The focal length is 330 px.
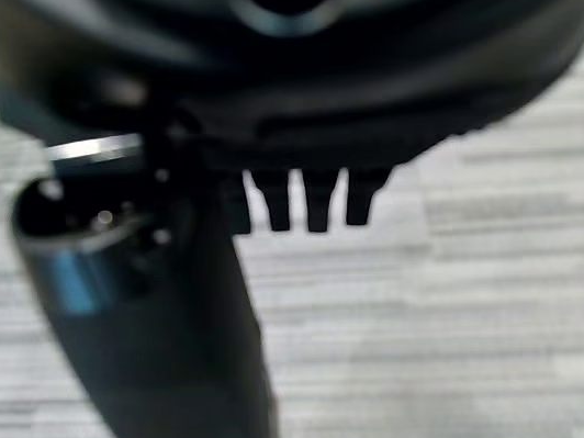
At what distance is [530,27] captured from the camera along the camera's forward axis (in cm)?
5.1

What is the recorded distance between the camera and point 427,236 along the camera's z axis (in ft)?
2.179

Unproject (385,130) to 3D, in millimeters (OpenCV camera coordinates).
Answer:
(18, -17, 63)

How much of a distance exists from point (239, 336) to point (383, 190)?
68.3 centimetres

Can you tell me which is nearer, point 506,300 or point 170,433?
point 170,433

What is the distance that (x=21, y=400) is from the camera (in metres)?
0.689

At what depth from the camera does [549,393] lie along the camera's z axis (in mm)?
535

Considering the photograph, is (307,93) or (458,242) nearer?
(307,93)

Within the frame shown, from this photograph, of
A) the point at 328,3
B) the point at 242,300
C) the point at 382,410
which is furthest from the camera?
the point at 382,410

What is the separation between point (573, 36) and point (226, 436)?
0.104 m

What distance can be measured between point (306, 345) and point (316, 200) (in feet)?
1.820

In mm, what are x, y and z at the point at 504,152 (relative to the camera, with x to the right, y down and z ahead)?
(462, -145, 701)

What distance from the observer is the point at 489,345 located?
57.7cm

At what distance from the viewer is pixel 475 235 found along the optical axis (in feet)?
2.135

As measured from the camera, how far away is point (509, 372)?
0.555 m

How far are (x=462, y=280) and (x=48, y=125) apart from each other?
692 millimetres

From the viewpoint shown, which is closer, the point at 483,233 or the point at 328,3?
the point at 328,3

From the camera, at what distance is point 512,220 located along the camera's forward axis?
2.134 feet

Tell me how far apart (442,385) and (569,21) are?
0.647 meters

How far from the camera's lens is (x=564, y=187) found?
656mm

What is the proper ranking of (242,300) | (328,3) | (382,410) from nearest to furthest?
(328,3) → (242,300) → (382,410)

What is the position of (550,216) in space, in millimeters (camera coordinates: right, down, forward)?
(522, -4, 641)

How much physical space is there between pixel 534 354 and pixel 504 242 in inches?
8.31
